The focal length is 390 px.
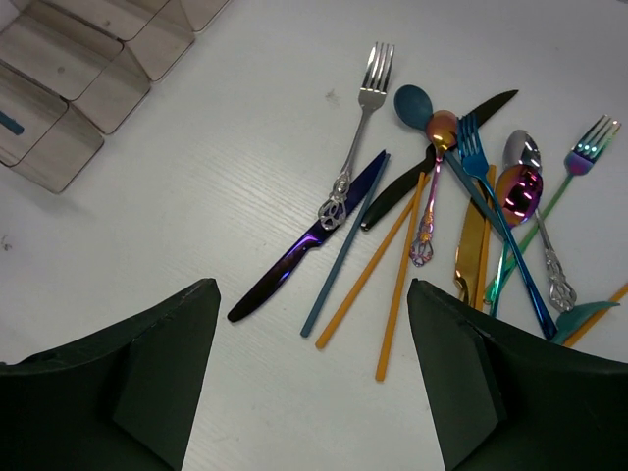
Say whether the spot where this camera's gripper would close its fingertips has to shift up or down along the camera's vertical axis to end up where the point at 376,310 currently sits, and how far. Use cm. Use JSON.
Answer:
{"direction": "down", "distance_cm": 4.4}

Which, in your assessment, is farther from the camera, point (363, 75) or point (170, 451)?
point (363, 75)

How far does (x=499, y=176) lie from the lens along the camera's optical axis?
343 mm

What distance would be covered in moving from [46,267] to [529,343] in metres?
0.410

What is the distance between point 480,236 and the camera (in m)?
0.338

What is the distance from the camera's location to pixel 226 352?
327 mm

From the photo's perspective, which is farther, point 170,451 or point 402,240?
point 402,240

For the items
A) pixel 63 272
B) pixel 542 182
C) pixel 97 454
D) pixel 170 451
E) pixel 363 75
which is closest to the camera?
pixel 97 454

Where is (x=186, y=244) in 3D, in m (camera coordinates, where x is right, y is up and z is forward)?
(-0.115, -0.010, 0.360)

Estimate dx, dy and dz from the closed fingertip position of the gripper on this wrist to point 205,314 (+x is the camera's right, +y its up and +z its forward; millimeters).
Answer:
(-36, -7, -15)

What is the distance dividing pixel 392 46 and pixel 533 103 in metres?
0.150

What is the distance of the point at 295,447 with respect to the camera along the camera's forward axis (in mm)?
300

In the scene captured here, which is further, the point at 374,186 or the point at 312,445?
the point at 374,186

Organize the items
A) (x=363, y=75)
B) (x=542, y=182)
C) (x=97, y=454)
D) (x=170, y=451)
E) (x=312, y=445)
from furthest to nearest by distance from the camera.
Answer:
1. (x=363, y=75)
2. (x=542, y=182)
3. (x=312, y=445)
4. (x=170, y=451)
5. (x=97, y=454)

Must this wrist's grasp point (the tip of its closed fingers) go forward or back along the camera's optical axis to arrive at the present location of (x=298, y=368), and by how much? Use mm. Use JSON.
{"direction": "forward", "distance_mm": 169}

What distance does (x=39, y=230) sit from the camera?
37.7 cm

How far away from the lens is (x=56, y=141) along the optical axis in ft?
1.159

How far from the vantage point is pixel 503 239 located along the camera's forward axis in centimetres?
33.7

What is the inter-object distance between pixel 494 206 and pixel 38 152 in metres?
0.412

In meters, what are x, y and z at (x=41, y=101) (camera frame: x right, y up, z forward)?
(-0.299, 0.147, 0.425)

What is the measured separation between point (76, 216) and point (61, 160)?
0.181ft

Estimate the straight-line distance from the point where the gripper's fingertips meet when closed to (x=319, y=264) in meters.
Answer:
0.196

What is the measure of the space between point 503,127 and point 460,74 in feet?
0.239

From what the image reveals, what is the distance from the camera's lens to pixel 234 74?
418 mm

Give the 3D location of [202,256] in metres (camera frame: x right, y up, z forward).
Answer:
(-0.099, -0.021, 0.355)

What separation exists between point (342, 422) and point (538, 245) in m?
0.223

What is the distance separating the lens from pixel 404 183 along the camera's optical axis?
0.358 meters
